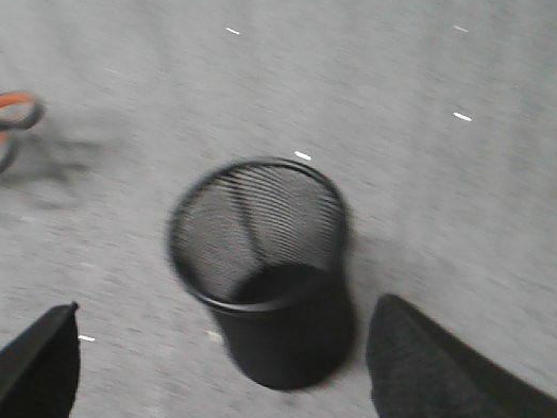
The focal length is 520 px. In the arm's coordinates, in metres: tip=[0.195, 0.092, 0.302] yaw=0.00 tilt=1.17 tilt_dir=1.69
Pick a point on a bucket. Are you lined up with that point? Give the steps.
Bucket: at (265, 267)
Spot straight below the gripper: below the picture
Offset right in the picture ~ -0.018 m
Offset up in the picture ~ 0.141 m
Picture right, in the arm's axes = (cos(yaw), sin(yaw)) = (cos(0.00), sin(0.00)) = (1.000, 0.000)
Picture up, in the arm's axes = (-sin(yaw), cos(yaw)) = (0.000, 1.000)
Move = offset right * picture right + offset up * picture up = -0.018 * (1.000, 0.000) + 0.141 * (0.000, 1.000) = (-0.018, 0.141) m
New position = tip + move = (0.195, 0.092) + (-0.018, 0.141) = (0.177, 0.233) m
Length of the move = sqrt((-0.018)**2 + 0.141**2) = 0.142 m
Lined up (within 0.02 m)? 0.142 >= 0.02, so no
